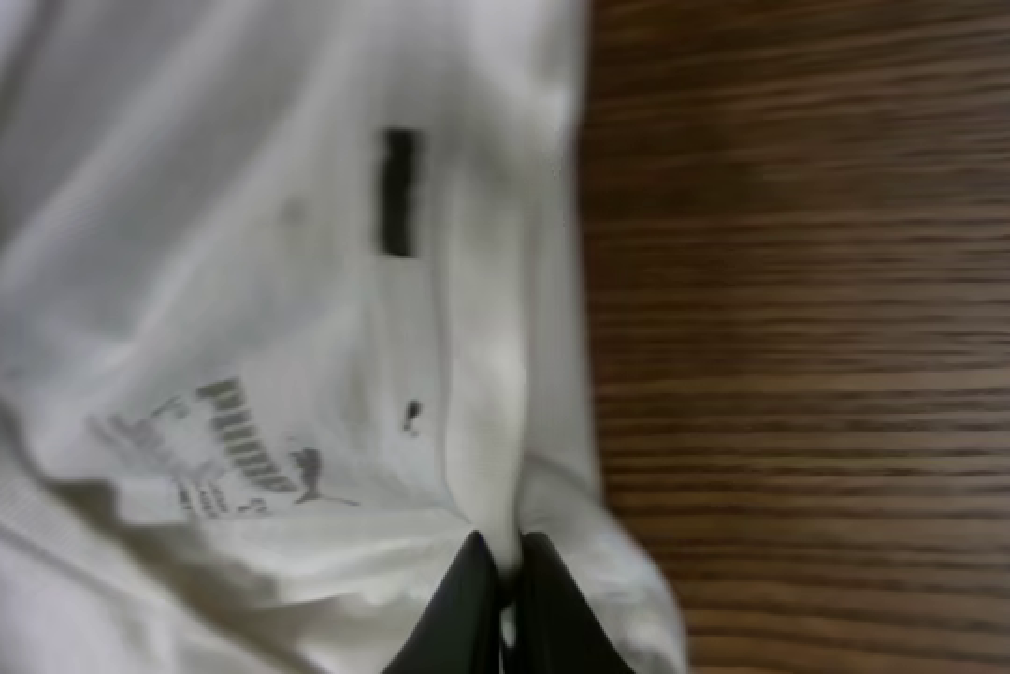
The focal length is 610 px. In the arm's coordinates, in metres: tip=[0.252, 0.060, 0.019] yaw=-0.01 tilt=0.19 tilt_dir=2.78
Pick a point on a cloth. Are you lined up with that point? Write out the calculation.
Cloth: pixel (251, 401)
Where the gripper would land: (546, 451)
Error right in the picture ~ -0.064 m
Error up in the picture ~ 0.006 m
Picture right, in the arm's axes = (cos(yaw), sin(yaw)) = (cos(-0.01), sin(-0.01)) = (1.000, -0.010)
Picture up, in the arm's axes = (-sin(yaw), cos(yaw)) = (0.010, 1.000)
Move = error right * picture right + error up * picture up = -0.064 * (1.000, -0.010) + 0.006 * (0.010, 1.000) = (-0.064, 0.007) m
New position = tip + move = (0.252, 0.060) + (-0.064, 0.007) = (0.188, 0.067) m
Length of the move = sqrt((-0.064)**2 + 0.007**2) = 0.064 m
Lined up (within 0.02 m)? 0.064 >= 0.02, so no
